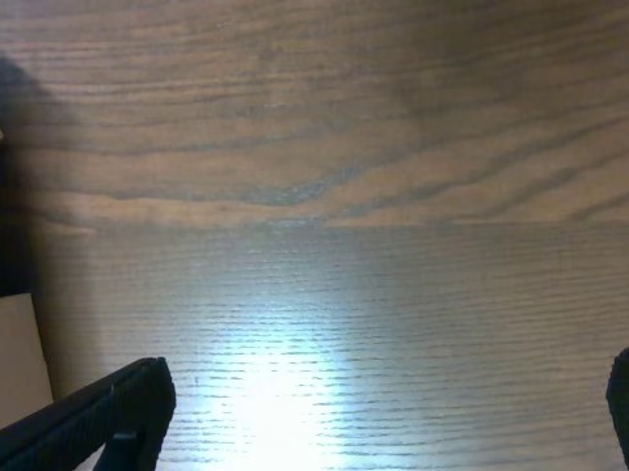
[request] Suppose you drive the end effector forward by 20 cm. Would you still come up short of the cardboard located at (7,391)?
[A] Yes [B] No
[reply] [B]
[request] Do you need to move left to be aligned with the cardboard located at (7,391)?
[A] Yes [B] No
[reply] [A]
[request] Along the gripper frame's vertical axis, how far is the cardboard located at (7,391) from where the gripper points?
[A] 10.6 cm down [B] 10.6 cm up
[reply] [A]
